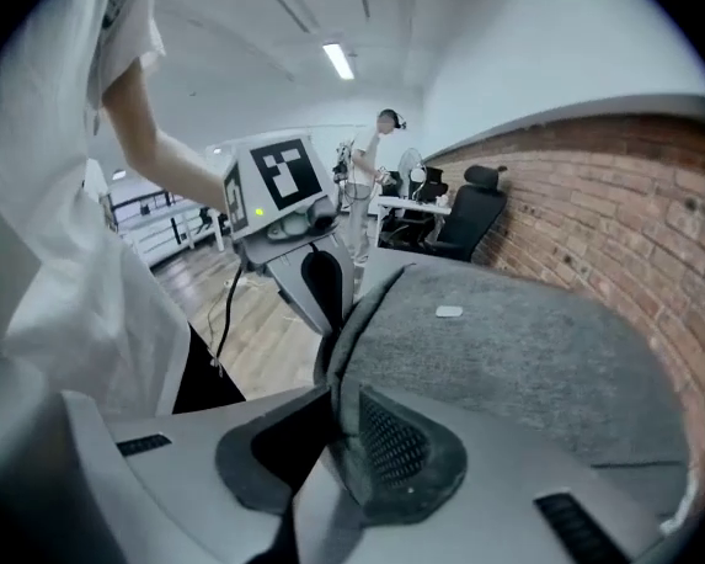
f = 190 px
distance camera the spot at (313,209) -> ~160 millimetres.
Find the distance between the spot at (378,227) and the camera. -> ~1800 millimetres.
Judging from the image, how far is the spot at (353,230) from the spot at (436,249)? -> ~1124 millimetres.
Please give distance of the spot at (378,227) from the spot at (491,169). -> ~1084 millimetres.
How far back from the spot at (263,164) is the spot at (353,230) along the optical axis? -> ~1792 millimetres.
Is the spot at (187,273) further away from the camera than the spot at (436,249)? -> Yes.
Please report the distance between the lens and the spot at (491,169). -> ~913 millimetres.
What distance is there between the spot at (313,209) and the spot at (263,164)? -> ~56 millimetres.
